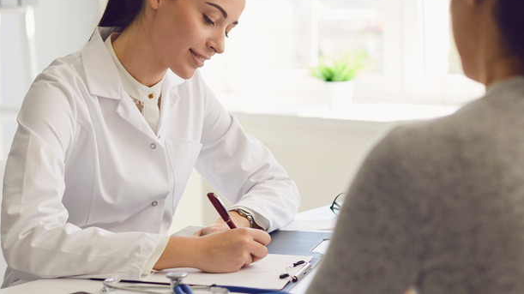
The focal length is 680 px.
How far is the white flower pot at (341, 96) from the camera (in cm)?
270.3
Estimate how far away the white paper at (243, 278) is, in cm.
116.2
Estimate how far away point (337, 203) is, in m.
1.728
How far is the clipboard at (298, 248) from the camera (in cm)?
140.2
